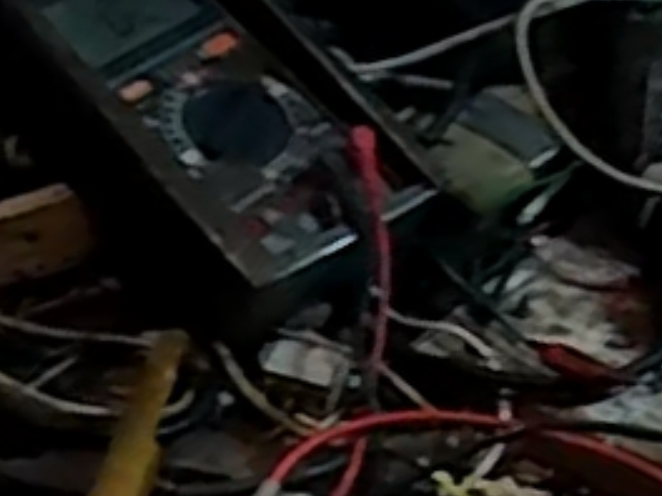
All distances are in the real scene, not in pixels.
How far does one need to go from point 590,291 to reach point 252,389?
5.75 inches

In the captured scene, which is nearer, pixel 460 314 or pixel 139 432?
pixel 139 432

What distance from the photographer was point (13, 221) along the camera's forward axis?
58.4cm

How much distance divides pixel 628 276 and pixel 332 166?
13.0 cm

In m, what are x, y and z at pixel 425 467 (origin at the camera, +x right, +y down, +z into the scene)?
(0.032, 0.075, 0.494)

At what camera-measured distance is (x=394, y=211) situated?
555 millimetres

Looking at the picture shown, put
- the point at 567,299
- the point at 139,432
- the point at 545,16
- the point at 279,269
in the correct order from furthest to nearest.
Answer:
1. the point at 545,16
2. the point at 567,299
3. the point at 279,269
4. the point at 139,432

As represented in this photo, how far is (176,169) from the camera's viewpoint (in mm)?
548

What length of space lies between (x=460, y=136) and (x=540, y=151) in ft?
0.117

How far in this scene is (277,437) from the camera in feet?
1.749

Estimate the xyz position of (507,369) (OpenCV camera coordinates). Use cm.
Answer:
(6.4, 4.4, 52.7)

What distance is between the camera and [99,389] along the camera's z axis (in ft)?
1.797

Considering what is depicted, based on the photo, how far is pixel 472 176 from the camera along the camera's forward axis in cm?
63.2

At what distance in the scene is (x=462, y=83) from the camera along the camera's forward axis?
0.707 meters

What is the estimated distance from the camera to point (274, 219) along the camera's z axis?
21.75 inches

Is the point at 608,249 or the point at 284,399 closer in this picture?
the point at 284,399

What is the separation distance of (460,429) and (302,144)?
13.8cm

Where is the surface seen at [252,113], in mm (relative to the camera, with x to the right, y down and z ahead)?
(-32, -54, 582)

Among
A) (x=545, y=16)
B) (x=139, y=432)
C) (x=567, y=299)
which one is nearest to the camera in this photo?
(x=139, y=432)

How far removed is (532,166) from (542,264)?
60mm

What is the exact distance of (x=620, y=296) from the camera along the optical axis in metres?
0.580

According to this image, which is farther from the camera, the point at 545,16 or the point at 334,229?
the point at 545,16

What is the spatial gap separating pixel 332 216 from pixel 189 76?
8.9 cm
